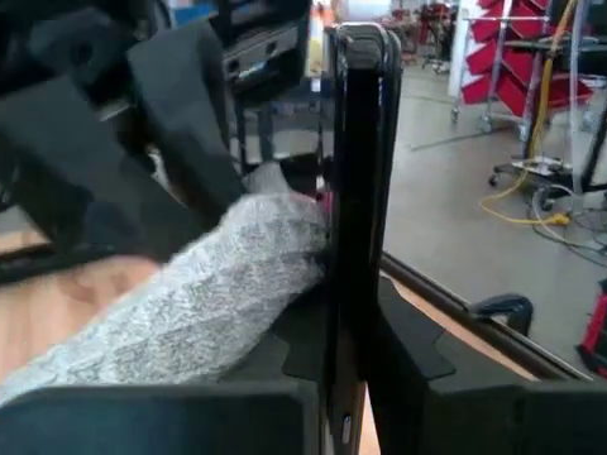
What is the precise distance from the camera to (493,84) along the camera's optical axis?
12.169 feet

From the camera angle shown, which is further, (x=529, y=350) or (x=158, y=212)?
(x=529, y=350)

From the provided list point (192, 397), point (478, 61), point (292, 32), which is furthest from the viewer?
point (478, 61)

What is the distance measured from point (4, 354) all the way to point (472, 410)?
58.8cm

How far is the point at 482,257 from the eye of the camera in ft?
8.11

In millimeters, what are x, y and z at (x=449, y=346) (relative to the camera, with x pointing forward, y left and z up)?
(69, -24, -20)

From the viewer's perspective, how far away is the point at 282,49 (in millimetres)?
169

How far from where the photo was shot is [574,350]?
1796 mm

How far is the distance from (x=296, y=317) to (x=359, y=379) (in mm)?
29

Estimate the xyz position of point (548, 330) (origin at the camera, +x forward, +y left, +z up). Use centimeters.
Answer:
(191.6, -114.5, -48.2)

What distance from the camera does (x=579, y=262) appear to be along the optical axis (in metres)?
2.40

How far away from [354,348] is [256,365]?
3.7 centimetres

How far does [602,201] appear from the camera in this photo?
2.95 metres

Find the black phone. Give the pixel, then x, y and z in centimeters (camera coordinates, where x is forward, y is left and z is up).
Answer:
(357, 190), at (8.2, -1.1, 0.7)

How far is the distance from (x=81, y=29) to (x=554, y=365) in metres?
0.51

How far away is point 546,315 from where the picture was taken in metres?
2.01

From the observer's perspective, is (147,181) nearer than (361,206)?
No

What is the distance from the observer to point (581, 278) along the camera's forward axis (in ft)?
7.42
